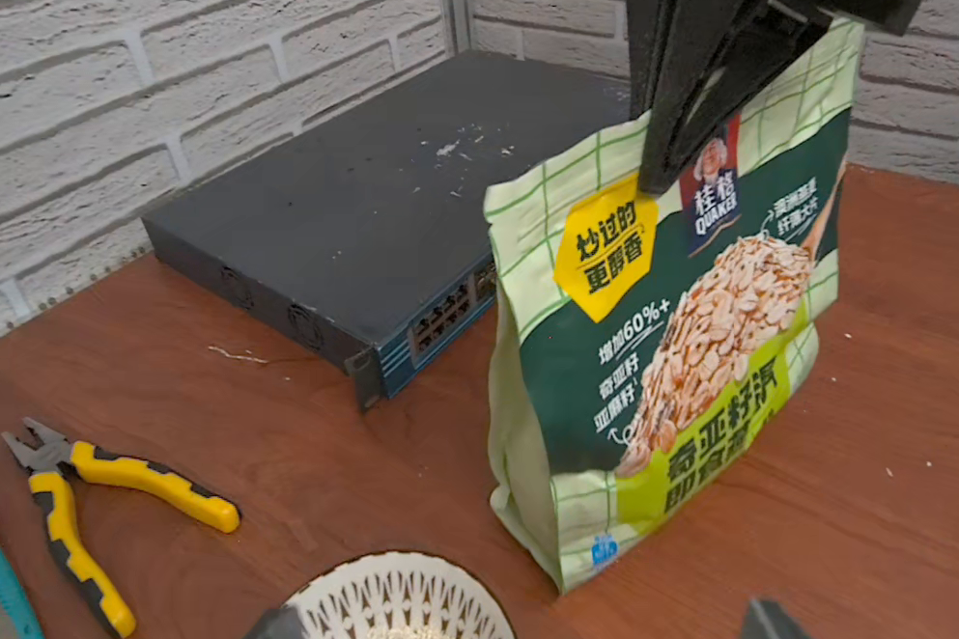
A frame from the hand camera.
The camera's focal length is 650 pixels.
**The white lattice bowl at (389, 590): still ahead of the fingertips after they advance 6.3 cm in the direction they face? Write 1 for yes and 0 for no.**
1

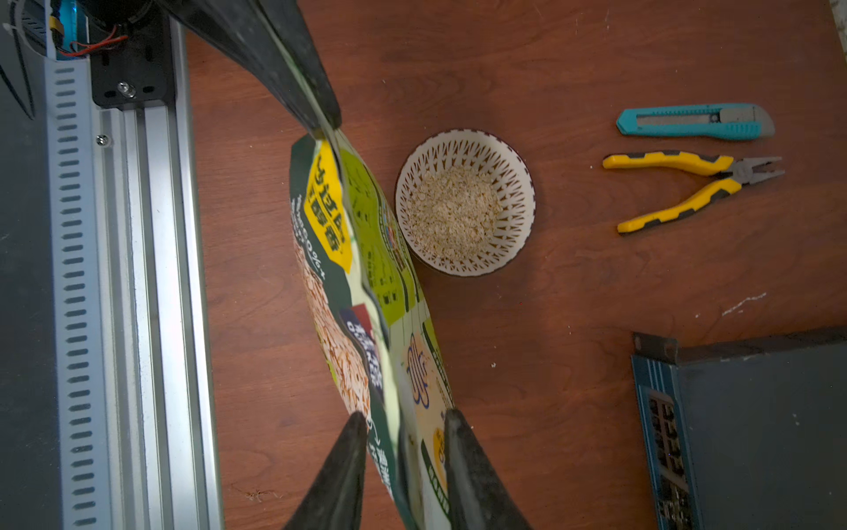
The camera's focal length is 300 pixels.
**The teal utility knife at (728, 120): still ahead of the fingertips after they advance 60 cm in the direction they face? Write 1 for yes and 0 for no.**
0

